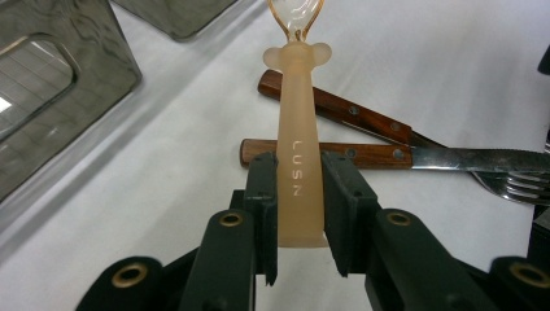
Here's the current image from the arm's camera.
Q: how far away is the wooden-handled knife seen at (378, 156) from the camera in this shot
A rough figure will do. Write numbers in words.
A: one hundred fifty-eight millimetres
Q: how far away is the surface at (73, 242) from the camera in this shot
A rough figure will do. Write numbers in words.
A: one hundred thirty-six millimetres
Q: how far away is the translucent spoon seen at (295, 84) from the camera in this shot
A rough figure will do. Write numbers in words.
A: ninety-six millimetres
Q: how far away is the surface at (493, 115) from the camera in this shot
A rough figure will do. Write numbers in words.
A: one hundred ninety-four millimetres
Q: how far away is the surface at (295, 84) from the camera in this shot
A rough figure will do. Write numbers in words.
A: ninety-six millimetres
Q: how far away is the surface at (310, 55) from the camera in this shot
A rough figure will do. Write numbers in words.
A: one hundred one millimetres
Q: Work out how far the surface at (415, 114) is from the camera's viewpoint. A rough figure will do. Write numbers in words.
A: one hundred eighty-eight millimetres
